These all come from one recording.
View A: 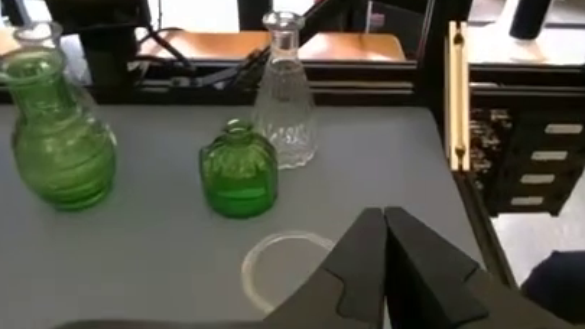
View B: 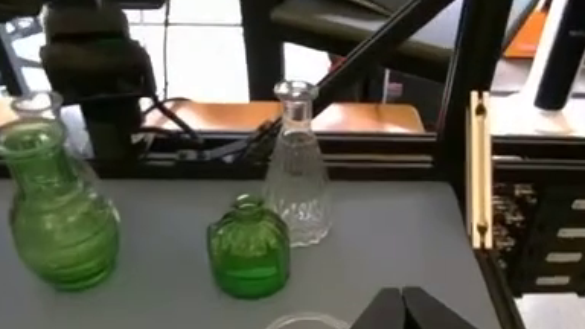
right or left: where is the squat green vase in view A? left
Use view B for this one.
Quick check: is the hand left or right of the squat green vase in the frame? right
